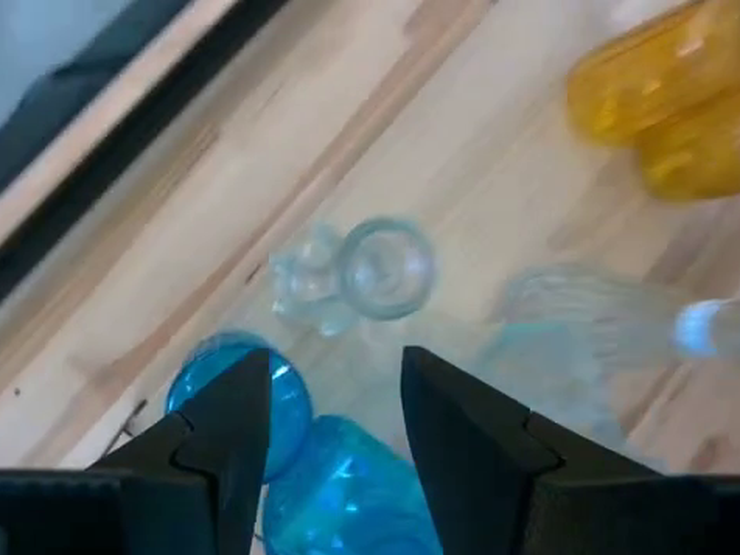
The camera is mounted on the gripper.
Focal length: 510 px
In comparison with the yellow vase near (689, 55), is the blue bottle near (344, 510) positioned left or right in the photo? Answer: left
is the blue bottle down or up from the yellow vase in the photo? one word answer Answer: down
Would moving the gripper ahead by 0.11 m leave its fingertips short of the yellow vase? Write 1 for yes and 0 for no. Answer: 1
